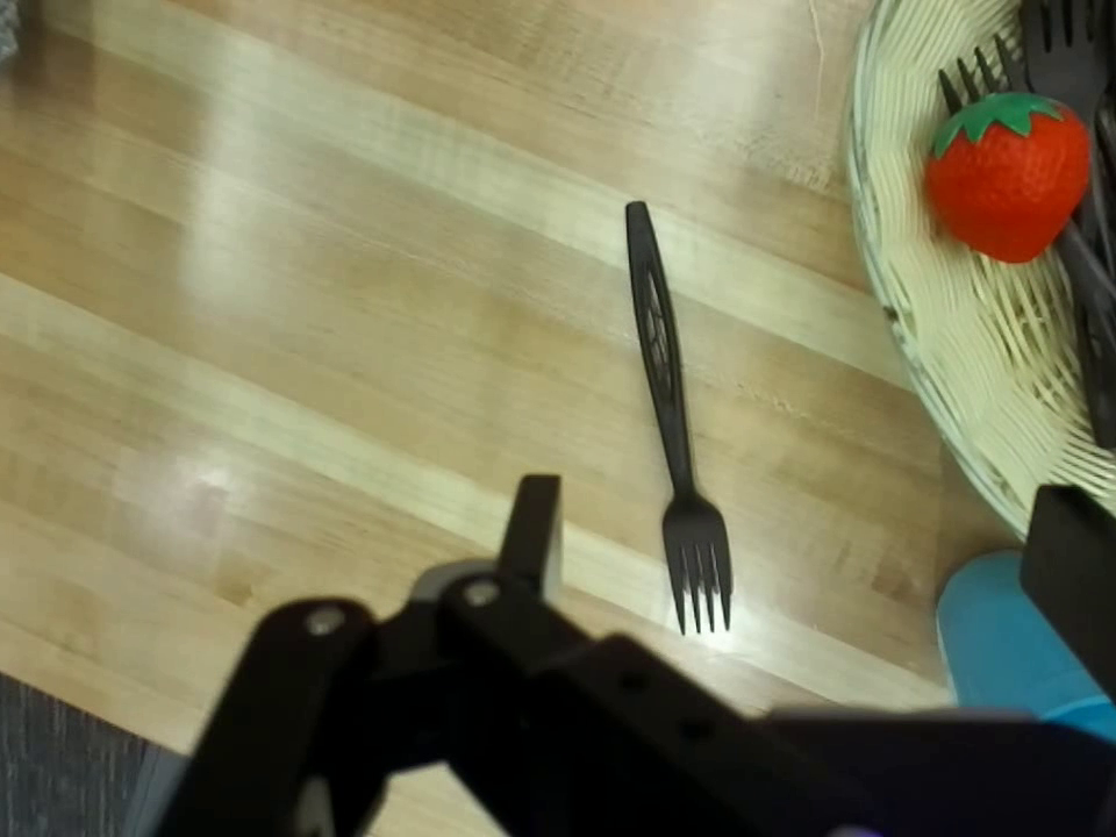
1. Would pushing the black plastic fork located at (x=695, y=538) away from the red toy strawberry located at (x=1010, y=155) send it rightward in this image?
No.
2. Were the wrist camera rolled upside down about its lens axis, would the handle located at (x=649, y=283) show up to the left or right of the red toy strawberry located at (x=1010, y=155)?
Right.
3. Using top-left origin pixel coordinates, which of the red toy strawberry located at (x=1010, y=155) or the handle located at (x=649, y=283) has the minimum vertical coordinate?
The red toy strawberry.
